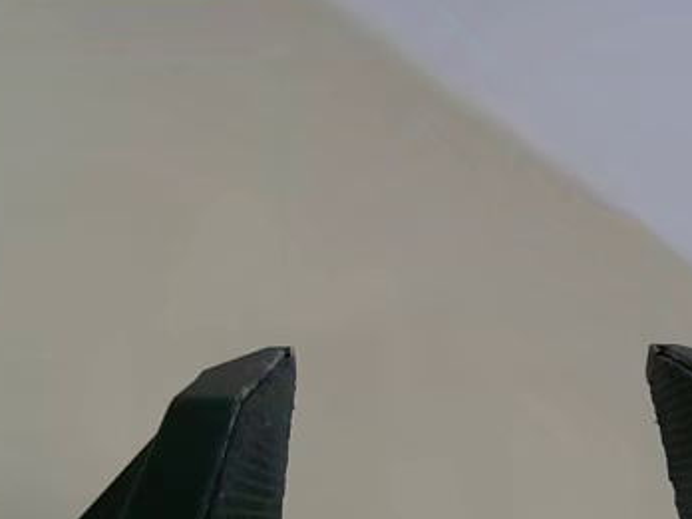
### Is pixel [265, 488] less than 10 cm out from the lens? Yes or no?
yes

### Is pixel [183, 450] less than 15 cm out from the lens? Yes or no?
yes

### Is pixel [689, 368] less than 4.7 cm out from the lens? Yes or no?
no

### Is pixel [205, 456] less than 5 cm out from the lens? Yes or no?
no

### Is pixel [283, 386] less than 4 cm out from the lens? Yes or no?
no

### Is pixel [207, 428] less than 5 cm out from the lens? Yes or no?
no

